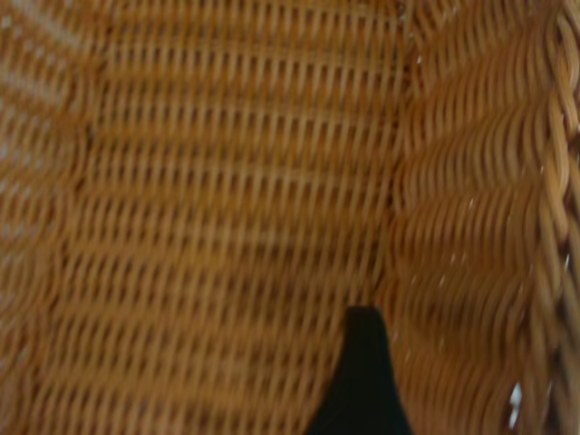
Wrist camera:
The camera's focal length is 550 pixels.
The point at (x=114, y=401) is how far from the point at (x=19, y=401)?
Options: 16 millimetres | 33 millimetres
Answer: 33 millimetres
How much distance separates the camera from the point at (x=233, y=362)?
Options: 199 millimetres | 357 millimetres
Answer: 199 millimetres
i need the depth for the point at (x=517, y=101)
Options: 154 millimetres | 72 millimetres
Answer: 154 millimetres
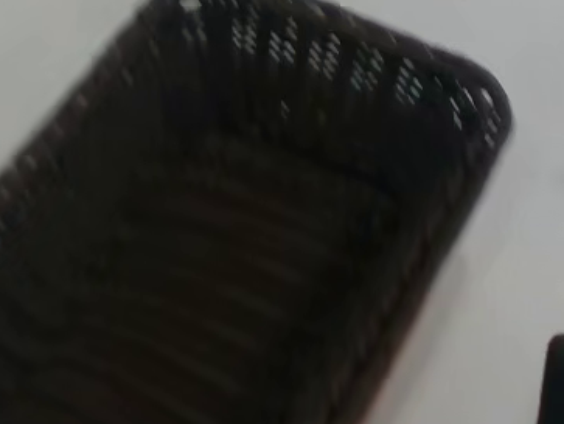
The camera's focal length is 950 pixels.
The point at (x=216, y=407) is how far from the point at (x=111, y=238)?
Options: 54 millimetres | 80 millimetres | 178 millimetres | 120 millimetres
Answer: 120 millimetres
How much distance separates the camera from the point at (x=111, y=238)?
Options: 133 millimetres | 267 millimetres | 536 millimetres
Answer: 536 millimetres
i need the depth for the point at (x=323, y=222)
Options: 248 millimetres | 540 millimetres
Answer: 540 millimetres
